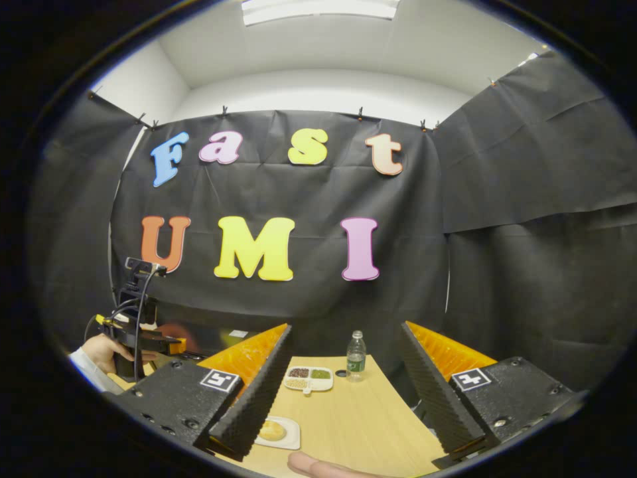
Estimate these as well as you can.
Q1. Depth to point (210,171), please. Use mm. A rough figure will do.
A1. 937 mm.

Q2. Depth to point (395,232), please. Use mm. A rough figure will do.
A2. About 922 mm from the camera.

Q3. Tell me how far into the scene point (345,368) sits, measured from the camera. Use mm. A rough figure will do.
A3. 653 mm from the camera.

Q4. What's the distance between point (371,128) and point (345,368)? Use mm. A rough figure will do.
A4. ~1362 mm

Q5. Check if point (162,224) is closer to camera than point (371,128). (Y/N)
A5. Y

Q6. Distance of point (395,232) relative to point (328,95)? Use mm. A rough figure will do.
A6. About 1109 mm apart.

